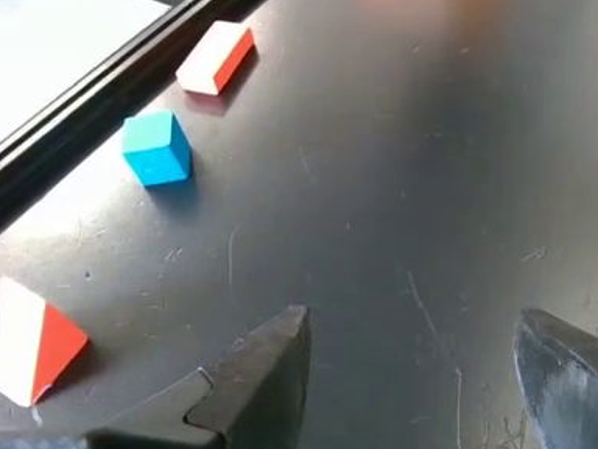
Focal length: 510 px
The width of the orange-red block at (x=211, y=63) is 3.2 cm.
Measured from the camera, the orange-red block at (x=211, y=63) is 34.6 cm away.
